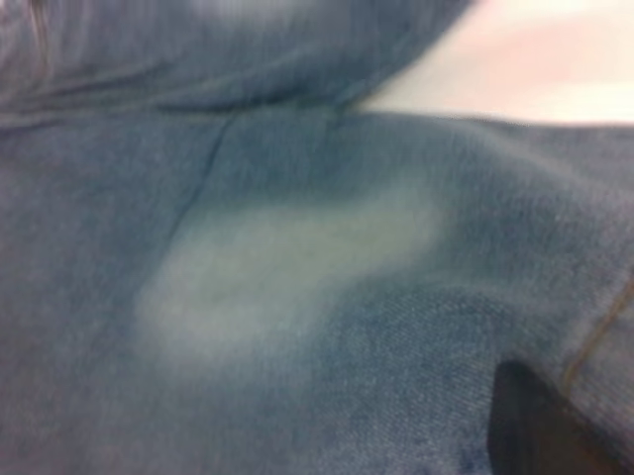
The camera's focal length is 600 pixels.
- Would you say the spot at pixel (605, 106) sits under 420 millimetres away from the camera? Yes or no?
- yes
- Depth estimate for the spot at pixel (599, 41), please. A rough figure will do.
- The distance between the camera and the spot at pixel (599, 41) comes out to 302 millimetres.
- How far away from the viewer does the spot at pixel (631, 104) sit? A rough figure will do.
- The range from the camera to the spot at pixel (631, 104) is 291 millimetres.
